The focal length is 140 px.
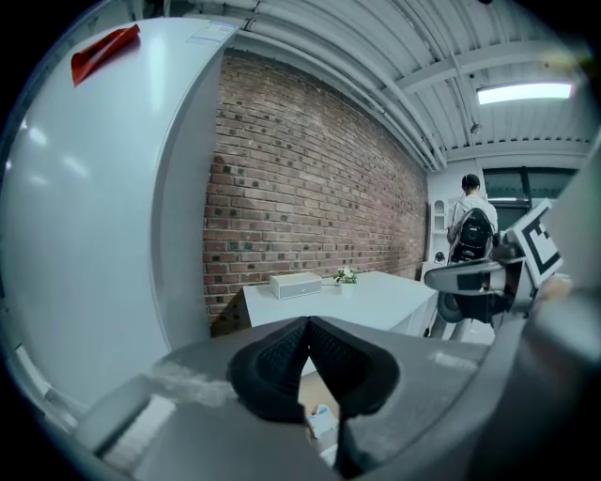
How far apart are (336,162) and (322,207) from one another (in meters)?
0.402

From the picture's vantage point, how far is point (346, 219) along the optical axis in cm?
108.0

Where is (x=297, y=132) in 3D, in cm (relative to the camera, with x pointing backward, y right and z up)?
(-80.6, -5.8, 76.9)

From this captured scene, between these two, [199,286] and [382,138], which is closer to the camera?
[199,286]

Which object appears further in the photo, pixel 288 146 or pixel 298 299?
pixel 288 146

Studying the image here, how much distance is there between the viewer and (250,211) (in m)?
0.726

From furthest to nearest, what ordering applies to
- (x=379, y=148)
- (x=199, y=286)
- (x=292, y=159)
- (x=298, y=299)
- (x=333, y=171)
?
(x=379, y=148), (x=333, y=171), (x=292, y=159), (x=298, y=299), (x=199, y=286)

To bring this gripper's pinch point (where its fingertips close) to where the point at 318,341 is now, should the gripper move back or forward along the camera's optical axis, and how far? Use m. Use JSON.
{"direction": "back", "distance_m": 0.021}

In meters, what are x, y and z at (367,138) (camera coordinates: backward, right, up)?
(-1.171, 0.630, 1.103)

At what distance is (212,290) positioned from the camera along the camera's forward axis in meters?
0.657

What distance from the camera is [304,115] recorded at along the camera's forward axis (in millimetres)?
814

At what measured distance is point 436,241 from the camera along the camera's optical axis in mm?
2016

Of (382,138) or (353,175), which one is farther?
(382,138)

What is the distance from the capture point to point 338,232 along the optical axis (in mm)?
1052

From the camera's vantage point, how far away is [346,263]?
44.19 inches

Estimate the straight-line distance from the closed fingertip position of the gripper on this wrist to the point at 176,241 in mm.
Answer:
309

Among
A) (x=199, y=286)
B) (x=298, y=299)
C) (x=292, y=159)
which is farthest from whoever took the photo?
(x=292, y=159)

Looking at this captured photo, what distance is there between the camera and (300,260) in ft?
2.984

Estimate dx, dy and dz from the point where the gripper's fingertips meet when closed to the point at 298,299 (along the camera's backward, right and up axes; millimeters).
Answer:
(-532, -44, -195)

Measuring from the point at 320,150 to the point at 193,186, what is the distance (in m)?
0.890

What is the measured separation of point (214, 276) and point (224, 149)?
0.682 metres

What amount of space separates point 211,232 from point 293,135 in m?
0.787

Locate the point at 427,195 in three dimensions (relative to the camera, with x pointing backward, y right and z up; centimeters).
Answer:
(-220.8, 241.6, 100.7)

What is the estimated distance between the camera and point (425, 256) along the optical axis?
7.280 ft

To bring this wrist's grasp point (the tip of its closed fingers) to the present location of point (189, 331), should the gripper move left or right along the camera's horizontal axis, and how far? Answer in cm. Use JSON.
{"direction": "left", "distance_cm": 30.1}

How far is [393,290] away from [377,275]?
0.357m

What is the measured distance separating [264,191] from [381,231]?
1194mm
